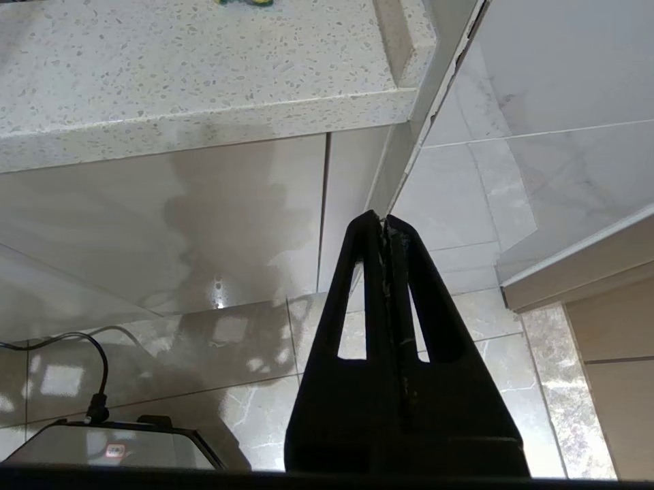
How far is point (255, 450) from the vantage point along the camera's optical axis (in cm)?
96.1

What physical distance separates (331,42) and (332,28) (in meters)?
0.012

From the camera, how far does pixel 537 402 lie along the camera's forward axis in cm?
103.0

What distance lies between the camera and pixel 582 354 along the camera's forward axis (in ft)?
3.252

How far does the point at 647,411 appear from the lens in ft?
2.657

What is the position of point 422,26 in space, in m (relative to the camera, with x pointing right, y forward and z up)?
(0.056, 0.254, 0.129)

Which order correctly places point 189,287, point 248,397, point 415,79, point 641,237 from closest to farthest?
1. point 415,79
2. point 641,237
3. point 189,287
4. point 248,397

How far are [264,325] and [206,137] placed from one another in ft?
2.511

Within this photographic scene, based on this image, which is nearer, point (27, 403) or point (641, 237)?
point (641, 237)

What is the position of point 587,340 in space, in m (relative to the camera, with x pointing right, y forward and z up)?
(0.592, 0.965, -0.217)

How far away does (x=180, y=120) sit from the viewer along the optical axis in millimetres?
271

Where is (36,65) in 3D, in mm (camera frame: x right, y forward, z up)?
(-178, 273, 110)

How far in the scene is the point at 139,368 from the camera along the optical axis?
0.994 metres

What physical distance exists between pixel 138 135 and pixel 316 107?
0.114m

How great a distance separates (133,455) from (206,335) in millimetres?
307

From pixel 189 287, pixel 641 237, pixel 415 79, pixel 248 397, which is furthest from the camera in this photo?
pixel 248 397

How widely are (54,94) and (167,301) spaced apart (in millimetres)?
640

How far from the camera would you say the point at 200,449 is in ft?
2.631

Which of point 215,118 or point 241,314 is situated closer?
point 215,118

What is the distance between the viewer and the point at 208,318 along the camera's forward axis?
1017 mm

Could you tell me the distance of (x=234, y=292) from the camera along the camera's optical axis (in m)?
0.870

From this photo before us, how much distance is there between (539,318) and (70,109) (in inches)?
43.03

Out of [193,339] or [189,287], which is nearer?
[189,287]
